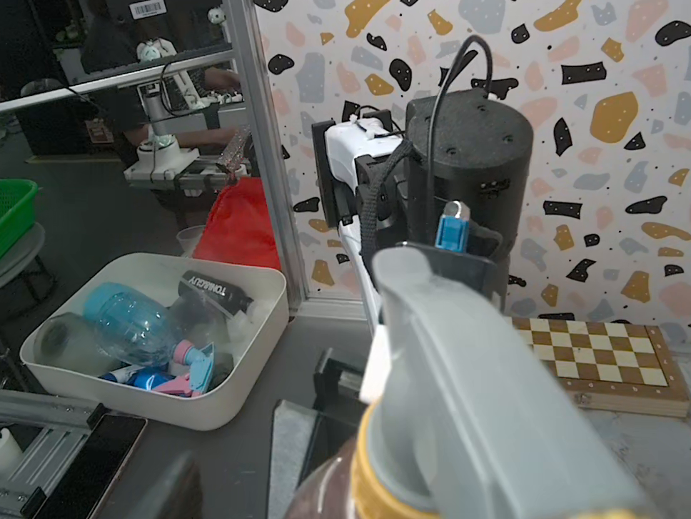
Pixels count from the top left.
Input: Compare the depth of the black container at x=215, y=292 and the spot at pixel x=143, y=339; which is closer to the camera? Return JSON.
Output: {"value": "spot at pixel x=143, y=339"}
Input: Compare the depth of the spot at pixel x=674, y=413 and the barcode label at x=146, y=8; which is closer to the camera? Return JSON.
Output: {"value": "spot at pixel x=674, y=413"}
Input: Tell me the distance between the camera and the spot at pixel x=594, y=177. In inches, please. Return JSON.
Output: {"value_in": 25.8}
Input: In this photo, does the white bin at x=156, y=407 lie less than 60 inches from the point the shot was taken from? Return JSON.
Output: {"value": true}
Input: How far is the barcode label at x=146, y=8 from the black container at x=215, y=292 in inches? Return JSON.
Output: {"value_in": 17.0}
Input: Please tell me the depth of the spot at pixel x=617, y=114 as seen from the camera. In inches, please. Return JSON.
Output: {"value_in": 23.8}
